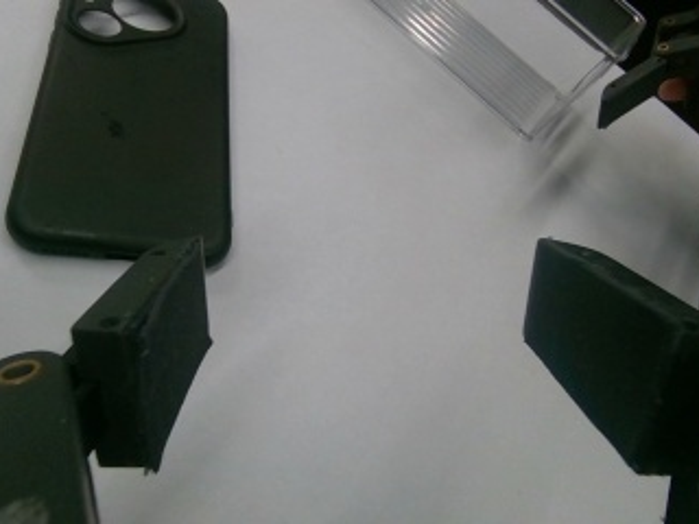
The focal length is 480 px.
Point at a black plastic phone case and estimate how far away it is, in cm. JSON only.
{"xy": [121, 184], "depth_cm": 17.9}
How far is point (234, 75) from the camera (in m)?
0.248
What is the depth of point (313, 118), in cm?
25.5
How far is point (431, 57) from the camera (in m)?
0.332
